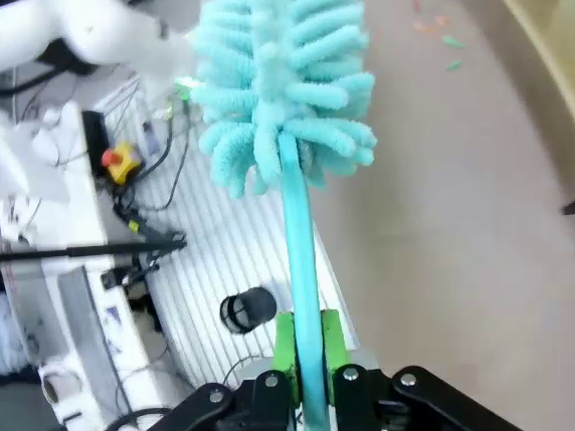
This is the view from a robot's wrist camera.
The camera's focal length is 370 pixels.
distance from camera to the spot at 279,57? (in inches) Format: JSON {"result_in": 4.7}
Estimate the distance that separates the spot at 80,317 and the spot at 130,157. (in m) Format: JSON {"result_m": 0.452}
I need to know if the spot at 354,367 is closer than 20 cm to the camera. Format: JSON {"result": true}
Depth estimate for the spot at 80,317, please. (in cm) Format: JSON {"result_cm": 85.1}
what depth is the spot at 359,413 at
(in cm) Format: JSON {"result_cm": 8.1}
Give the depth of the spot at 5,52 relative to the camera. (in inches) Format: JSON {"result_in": 15.9}
